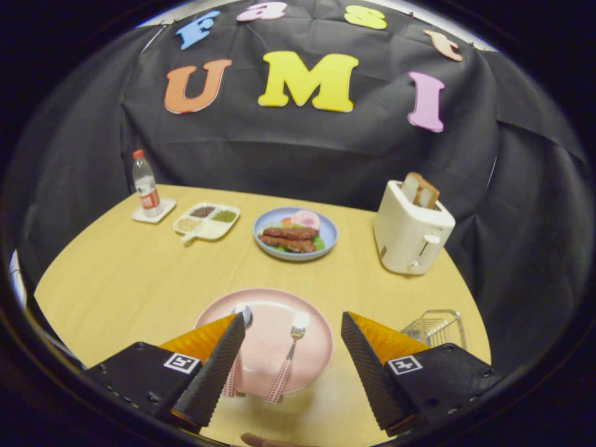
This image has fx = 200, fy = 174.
[request] Let me know the depth of the white toaster at (412, 233).
[reply] 33.6 cm
[request] What is the true 3D distance from the fork at (290, 354) to the white toaster at (412, 233)?
[reply] 31.9 cm
[request] In this picture, how far from the camera is the pink plate at (271, 310)?
[reply] 29.0 cm
[request] Let me know the depth of the spoon at (248, 320).
[reply] 26.4 cm
[request] What's the depth to the spot at (285, 328)?
[reply] 26.4 cm
[request] How far off is the spot at (417, 240) from whoever took this picture?
[reply] 33.6 cm
[request] how much behind the spot at (299, 336) is the white divided dish at (207, 221)
[reply] 22.5 cm
